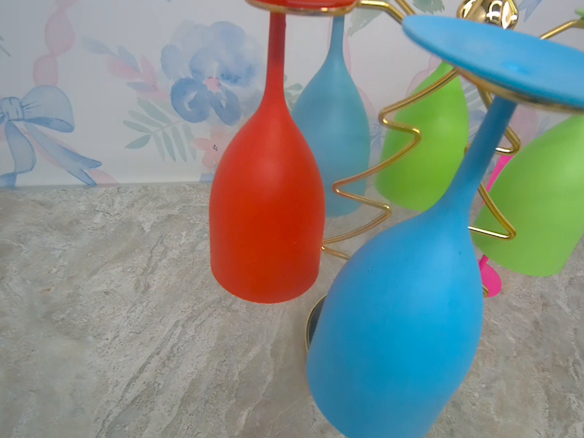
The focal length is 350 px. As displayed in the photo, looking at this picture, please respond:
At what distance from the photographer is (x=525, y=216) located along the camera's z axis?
10.31 inches

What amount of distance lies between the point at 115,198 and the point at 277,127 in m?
0.434

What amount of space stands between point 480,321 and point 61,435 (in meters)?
0.346

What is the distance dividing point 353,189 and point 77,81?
1.421 feet

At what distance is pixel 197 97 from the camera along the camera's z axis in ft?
1.870

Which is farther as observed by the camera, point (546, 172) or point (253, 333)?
point (253, 333)

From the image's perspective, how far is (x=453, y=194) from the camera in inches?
5.05

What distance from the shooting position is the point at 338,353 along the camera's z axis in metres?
0.158

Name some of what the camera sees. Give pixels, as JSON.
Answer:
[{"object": "hanging blue glass", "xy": [396, 330]}]

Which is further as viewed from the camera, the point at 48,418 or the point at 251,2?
the point at 48,418

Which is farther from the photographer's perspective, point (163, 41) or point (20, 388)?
point (163, 41)

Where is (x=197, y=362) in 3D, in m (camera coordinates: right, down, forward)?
(-0.096, 0.140, 0.357)

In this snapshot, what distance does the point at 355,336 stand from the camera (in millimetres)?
148

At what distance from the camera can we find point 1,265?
0.442 metres

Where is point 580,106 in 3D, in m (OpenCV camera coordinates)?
(0.065, -0.024, 0.077)

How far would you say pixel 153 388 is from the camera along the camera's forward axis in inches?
13.17

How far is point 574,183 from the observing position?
0.801ft

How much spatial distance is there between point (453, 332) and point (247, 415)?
251 mm
